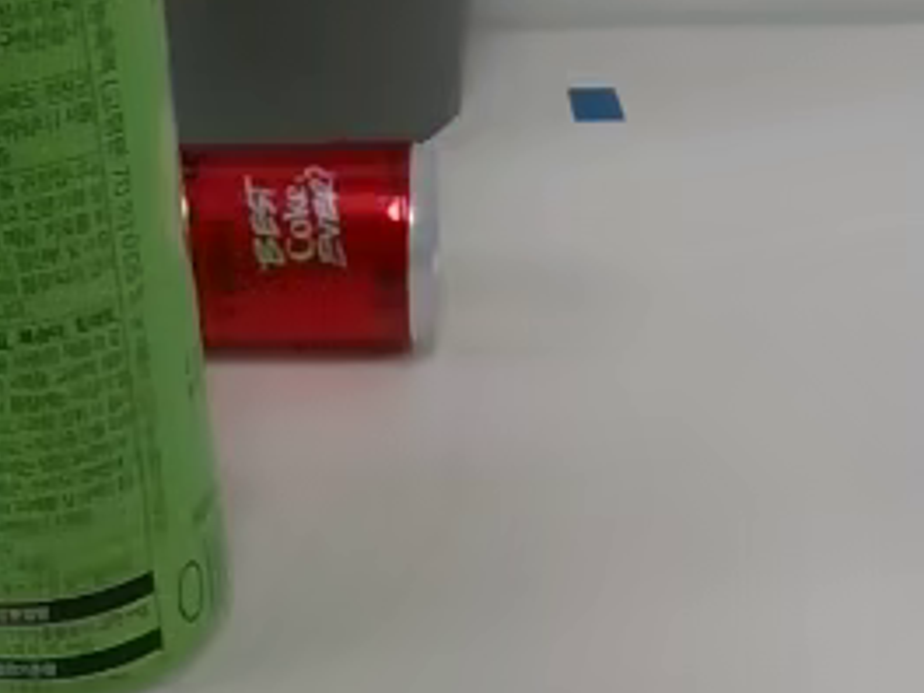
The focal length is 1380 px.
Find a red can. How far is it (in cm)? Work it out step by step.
Location: (351, 246)
Opposite edges: (309, 148), (309, 351)
Apparent size = 351 - 148 = 203 px
Real size ≈ 5.1 cm
Distance = focal length · real size / apparent size = 1380 · 5.1 / 203 = 34.7 cm
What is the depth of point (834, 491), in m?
0.312
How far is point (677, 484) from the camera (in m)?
0.316
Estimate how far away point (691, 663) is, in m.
0.265
